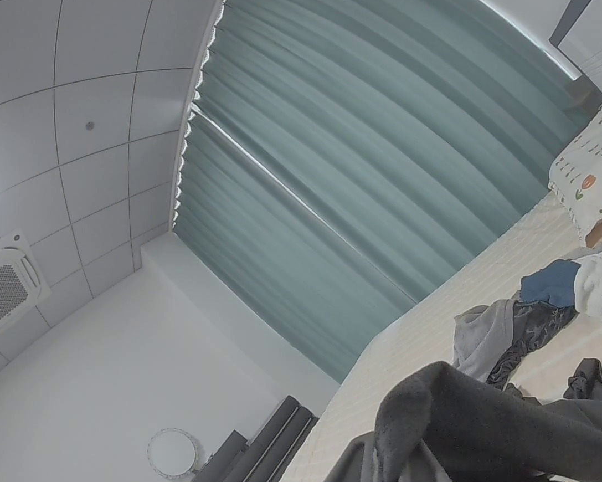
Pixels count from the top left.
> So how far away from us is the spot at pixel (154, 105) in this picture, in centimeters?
Roughly 227.1 cm.
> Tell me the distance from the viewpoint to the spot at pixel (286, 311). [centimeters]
I'd estimate 297.5 cm.
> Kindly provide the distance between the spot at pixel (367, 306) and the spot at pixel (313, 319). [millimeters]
The distance is about 681 mm.
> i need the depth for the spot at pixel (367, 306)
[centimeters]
It's 228.4 cm away.
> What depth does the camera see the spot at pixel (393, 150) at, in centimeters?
Looks like 166.7 cm.
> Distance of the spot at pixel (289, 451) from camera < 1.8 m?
no
